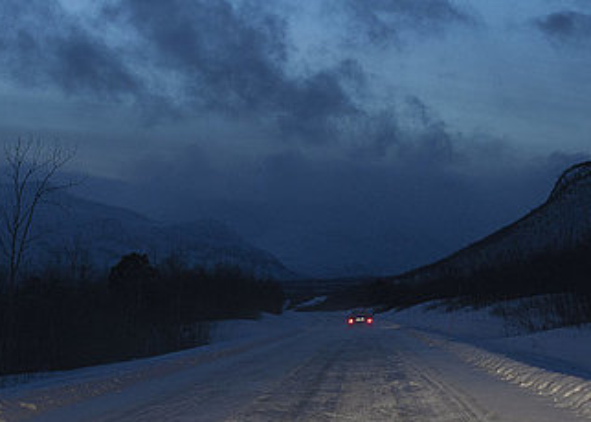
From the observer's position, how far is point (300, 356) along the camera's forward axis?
1872 cm

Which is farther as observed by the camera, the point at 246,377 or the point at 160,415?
the point at 246,377

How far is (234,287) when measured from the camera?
7382 cm

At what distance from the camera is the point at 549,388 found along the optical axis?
409 inches

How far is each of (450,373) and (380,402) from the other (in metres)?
4.13

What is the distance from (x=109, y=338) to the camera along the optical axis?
2624cm

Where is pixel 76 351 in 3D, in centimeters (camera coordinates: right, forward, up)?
(-709, 2312, -455)

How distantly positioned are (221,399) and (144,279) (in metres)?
47.9

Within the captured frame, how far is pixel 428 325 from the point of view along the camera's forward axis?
45.6 meters

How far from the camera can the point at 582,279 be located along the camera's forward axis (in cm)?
3224

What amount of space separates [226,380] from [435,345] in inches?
447

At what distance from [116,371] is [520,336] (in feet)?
57.3

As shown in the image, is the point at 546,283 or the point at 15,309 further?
the point at 546,283

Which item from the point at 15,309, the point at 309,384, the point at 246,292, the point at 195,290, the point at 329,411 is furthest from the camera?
the point at 246,292

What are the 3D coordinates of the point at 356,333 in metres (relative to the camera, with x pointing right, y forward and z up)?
(3.33, 36.40, -6.47)

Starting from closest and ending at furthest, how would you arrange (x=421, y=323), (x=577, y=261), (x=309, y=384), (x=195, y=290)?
(x=309, y=384) → (x=577, y=261) → (x=421, y=323) → (x=195, y=290)

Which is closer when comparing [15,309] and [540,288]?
[15,309]

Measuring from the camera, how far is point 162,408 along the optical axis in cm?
947

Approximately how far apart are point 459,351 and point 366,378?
7.38 meters

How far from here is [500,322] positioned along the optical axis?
37218 mm

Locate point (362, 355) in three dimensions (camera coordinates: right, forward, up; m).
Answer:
(1.88, 18.87, -3.95)

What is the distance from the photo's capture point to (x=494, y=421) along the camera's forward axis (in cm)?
773

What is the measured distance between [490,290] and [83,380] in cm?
4000
